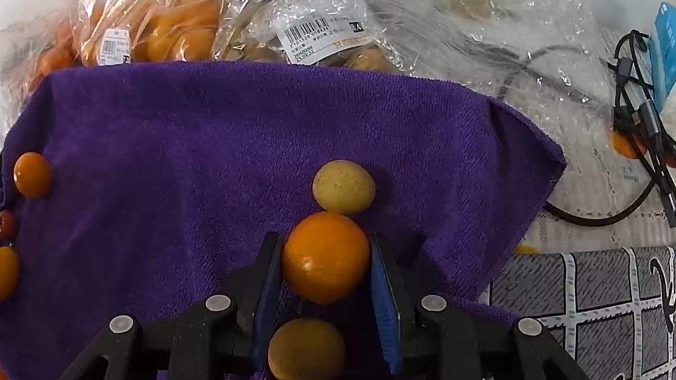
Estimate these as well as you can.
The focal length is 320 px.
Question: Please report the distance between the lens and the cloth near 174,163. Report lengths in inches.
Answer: ~6.6 in

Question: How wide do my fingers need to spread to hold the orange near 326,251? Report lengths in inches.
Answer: ~1.3 in

